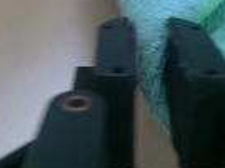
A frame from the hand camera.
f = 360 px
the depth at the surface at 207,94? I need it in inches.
3.2 inches.
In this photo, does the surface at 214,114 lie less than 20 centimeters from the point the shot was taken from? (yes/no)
Yes.
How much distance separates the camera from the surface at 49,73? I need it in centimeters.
15.9 centimeters.
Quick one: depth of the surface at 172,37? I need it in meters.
0.100 meters.
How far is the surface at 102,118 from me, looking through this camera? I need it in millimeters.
74 millimeters.
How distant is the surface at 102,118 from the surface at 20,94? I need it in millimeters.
88 millimeters.
